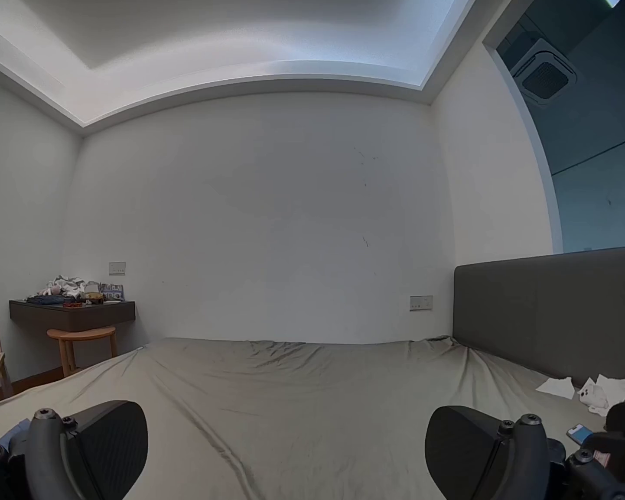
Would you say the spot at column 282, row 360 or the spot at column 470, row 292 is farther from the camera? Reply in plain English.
The spot at column 470, row 292.

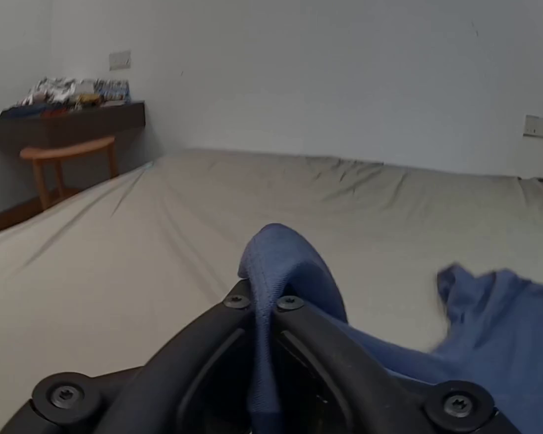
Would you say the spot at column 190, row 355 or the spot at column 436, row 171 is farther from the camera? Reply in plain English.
The spot at column 436, row 171.

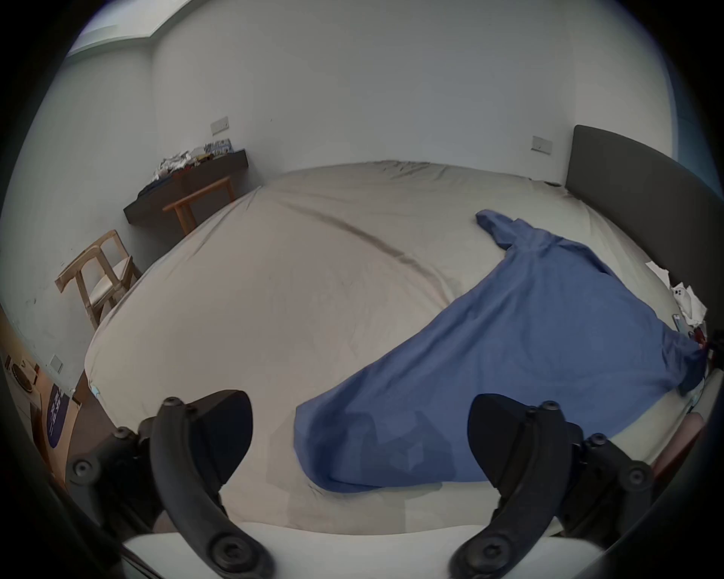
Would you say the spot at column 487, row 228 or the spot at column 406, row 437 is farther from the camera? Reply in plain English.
The spot at column 487, row 228.

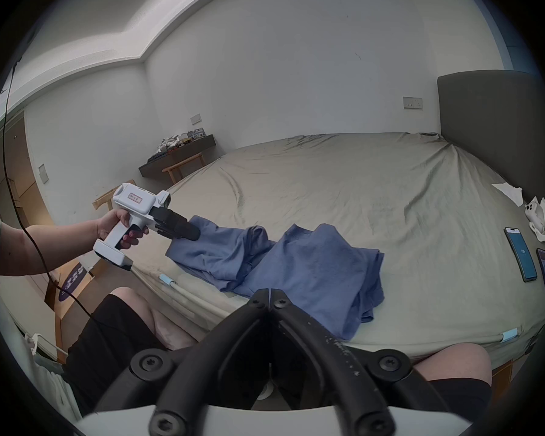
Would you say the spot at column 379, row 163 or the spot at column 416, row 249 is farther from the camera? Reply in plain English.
The spot at column 379, row 163.

